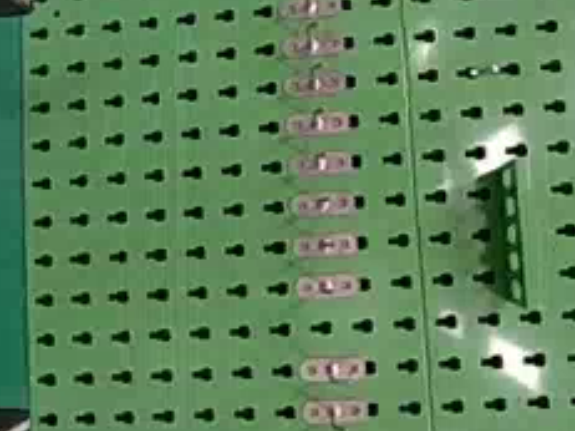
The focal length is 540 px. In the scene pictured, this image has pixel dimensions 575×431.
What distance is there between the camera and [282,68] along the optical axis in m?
0.68

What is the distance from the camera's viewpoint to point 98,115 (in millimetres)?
698

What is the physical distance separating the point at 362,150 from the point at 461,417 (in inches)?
13.42

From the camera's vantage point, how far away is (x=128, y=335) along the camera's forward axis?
691mm

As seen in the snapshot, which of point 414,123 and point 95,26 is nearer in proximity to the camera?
point 414,123

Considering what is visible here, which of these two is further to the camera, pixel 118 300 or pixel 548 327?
pixel 118 300

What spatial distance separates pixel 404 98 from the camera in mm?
662

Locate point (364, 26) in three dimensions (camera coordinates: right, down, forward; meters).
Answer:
(0.097, -0.238, 0.672)

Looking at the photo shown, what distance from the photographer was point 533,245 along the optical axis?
0.57 meters

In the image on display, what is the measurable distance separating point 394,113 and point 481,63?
0.401 feet

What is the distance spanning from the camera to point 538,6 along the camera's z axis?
65.3 centimetres

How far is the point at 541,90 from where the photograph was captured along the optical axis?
25.50 inches

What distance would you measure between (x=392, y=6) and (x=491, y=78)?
0.15m

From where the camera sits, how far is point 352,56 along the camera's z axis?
0.67 metres

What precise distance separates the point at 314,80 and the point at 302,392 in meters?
0.39

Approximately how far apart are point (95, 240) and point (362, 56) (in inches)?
16.15

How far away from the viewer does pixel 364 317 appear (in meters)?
0.65

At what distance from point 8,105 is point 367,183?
46.5cm

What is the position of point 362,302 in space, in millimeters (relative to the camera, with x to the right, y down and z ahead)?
(91, 106, 654)

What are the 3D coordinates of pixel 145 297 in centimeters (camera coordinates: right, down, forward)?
(-17.8, 10.3, 67.9)

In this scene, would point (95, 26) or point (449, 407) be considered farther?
point (95, 26)
